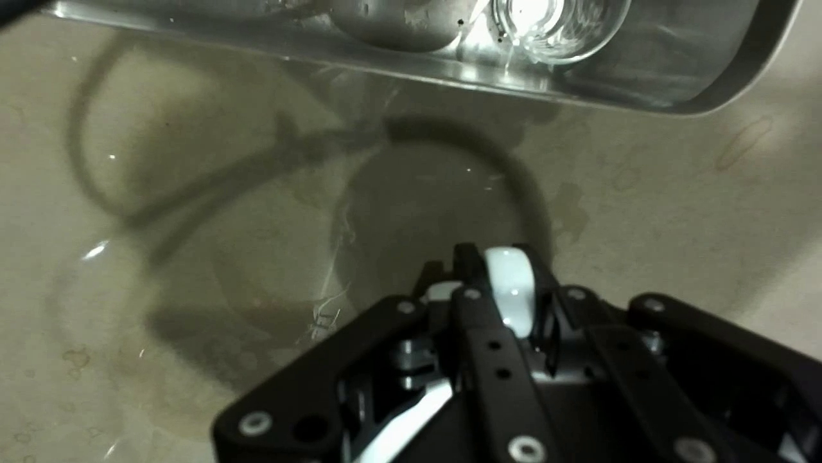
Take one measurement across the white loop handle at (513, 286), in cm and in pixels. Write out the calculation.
Actual size ≈ 3.0 cm
Endpoints: (505, 246), (524, 338)
Size in pixels = √((524 − 505)² + (338 − 246)²) = 94 px
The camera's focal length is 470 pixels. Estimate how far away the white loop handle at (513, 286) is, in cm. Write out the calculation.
Distance = focal length × actual size / size in pixels = 470 × 3.0 / 94 = 15.0 cm
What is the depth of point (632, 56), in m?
0.264
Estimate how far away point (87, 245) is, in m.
0.196
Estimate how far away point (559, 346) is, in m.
0.119
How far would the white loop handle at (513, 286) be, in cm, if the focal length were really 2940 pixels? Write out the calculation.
Distance = focal length × actual size / size in pixels = 2940 × 3.0 / 94 = 93.8 cm
